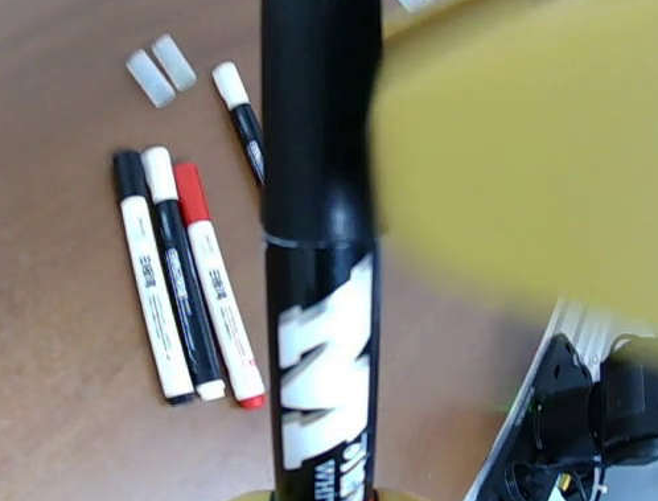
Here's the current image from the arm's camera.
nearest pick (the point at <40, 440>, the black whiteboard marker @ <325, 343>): the black whiteboard marker @ <325, 343>
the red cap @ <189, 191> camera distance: 31.4 centimetres
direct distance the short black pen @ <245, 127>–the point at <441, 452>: 25.9 centimetres
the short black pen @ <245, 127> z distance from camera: 35.7 centimetres
